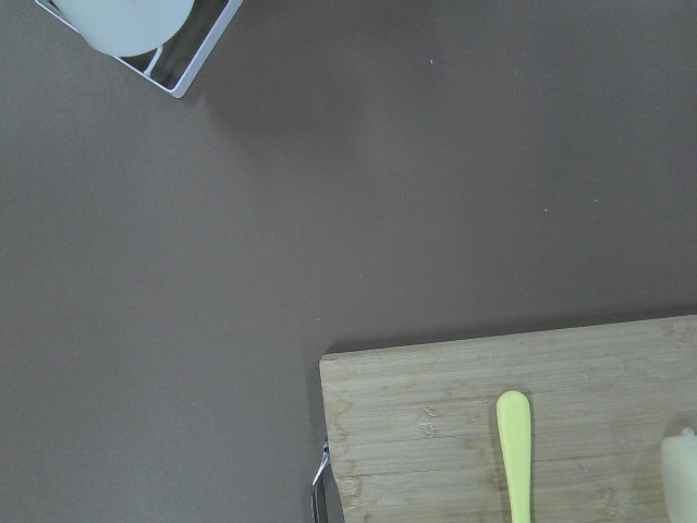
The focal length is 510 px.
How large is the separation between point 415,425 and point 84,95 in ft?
1.122

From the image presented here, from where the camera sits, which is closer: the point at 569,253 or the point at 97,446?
the point at 569,253

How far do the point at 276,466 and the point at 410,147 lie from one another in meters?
0.251

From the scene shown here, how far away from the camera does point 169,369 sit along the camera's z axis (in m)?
0.376

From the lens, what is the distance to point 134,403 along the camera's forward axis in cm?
37.7

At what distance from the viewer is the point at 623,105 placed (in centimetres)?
35.4

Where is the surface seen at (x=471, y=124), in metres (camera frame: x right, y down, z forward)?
(0.087, -0.099, 0.360)

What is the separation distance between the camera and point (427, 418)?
348 mm

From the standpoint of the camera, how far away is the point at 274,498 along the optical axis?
37.0cm

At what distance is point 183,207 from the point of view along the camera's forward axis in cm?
37.4

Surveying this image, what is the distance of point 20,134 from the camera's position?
15.06 inches

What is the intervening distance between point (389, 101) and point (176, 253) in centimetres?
19.1

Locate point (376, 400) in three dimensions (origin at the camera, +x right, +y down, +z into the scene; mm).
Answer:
(19, 94, 351)

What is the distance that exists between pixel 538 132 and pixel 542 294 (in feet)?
0.376

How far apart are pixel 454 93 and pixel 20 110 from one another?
326 millimetres

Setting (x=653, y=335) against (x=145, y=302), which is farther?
(x=145, y=302)

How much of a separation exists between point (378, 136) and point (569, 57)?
0.474 ft

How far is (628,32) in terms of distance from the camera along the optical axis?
1.158ft

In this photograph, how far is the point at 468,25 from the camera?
0.360 m

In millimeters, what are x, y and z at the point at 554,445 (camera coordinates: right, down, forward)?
(139, 122, 342)
